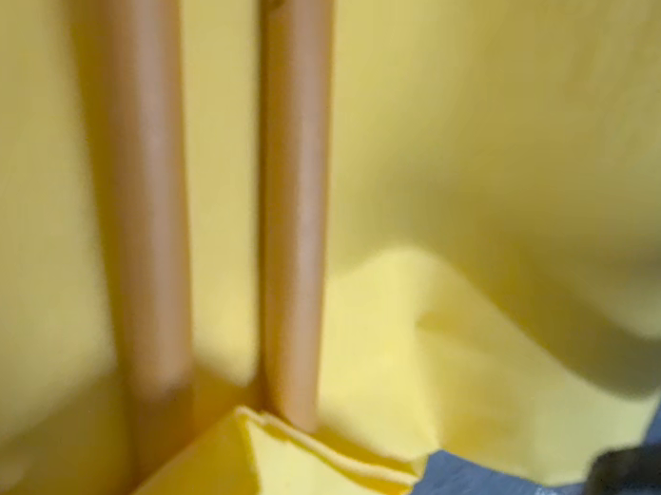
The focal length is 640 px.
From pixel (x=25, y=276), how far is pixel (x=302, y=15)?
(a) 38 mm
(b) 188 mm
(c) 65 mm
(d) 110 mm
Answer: a
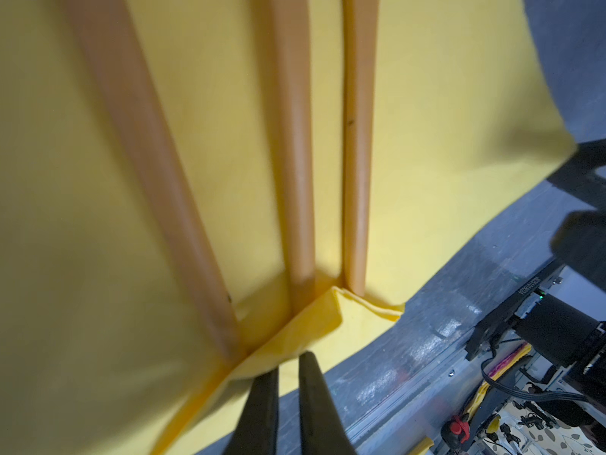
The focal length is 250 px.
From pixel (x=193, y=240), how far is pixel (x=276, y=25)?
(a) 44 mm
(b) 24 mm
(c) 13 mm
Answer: a
